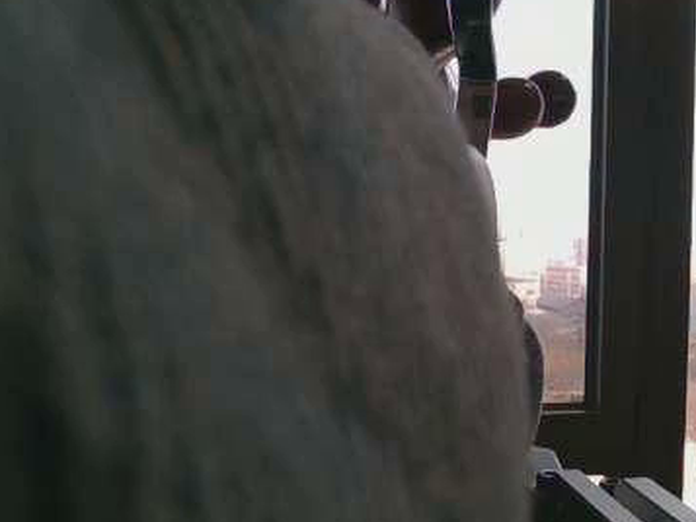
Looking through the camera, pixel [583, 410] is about 1.21 m away.
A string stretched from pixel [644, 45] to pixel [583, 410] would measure 0.59 m.
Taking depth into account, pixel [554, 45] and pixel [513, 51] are 0.07 m apart.
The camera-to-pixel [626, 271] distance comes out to 1.19 m.
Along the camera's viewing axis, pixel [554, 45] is 1.21 m out.
